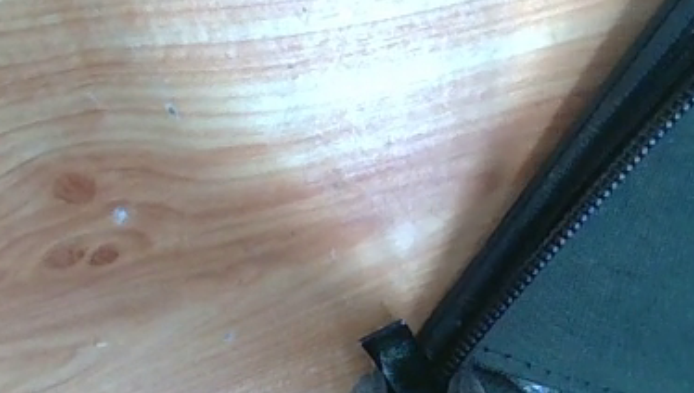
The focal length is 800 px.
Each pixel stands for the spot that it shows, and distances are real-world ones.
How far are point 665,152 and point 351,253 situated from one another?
57 millimetres

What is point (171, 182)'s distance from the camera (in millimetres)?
118

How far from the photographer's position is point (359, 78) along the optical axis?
0.12m

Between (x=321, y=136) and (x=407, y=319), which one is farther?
(x=407, y=319)

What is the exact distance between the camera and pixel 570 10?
0.12 metres

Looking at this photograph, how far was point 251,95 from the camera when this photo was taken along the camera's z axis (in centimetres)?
11.6

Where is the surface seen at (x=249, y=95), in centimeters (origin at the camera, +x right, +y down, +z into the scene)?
(-1.3, -1.4, 11.6)

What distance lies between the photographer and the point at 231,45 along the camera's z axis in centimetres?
11.2

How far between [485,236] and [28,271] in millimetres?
73

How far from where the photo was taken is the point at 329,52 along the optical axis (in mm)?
117

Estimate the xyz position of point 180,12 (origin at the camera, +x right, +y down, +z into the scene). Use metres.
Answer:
(-0.021, -0.023, 0.108)

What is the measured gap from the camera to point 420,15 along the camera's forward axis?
118 millimetres

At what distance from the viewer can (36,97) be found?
4.22 inches

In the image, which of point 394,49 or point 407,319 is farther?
point 407,319

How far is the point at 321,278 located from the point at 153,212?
0.097ft

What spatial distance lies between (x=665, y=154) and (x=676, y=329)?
0.04 meters
